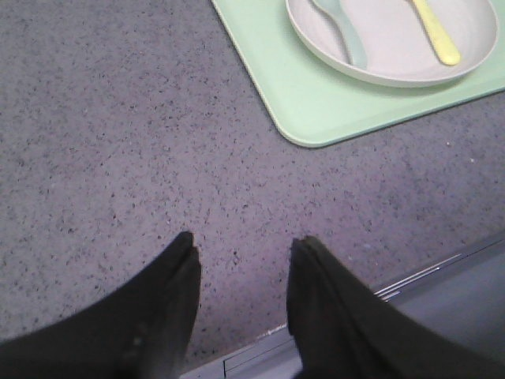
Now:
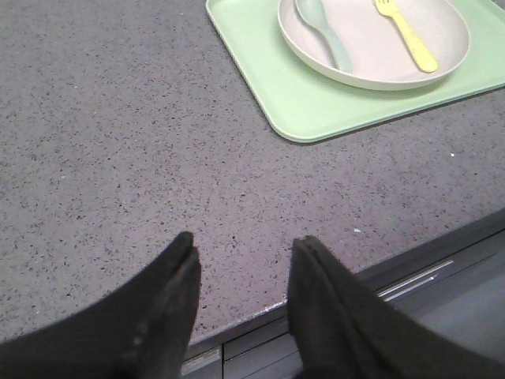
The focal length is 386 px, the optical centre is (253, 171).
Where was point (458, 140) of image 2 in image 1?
[478, 144]
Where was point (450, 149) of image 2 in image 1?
[470, 154]
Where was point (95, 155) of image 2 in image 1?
[87, 160]
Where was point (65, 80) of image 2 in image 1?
[54, 73]
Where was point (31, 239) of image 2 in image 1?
[21, 255]
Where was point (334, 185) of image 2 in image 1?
[343, 195]
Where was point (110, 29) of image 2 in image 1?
[102, 13]
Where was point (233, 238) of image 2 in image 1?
[235, 253]
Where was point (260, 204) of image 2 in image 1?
[264, 216]
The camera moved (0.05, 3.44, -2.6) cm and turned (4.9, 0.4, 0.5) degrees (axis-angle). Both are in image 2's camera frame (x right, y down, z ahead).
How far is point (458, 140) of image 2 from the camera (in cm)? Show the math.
Match in image 1: (478, 144)
Lens distortion: small
With the camera's turn undone = (478, 144) rotated by (-4.9, -0.4, -0.5) degrees = (474, 175)
Disparity in y = 175 - 140 = 35 px
Pixels from centre = 175 - 171 = 4 px
Depth = (focal length * move down - pixels from centre * move ahead) / disparity = (386 * 3.44 - 4 * (-2.6)) / 35 = (1327.84 - (-10.4)) / 35 = 1338.24 / 35 = 38.2 cm
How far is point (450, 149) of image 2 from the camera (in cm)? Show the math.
Match in image 1: (470, 154)
Lens distortion: small
With the camera's turn undone = (470, 154) rotated by (-4.9, -0.4, -0.5) degrees = (466, 185)
Disparity in y = 185 - 149 = 36 px
Pixels from centre = 185 - 171 = 14 px
Depth = (focal length * move down - pixels from centre * move ahead) / disparity = (386 * 3.44 - 14 * (-2.6)) / 36 = (1327.84 - (-36.4)) / 36 = 1364.24 / 36 = 37.9 cm
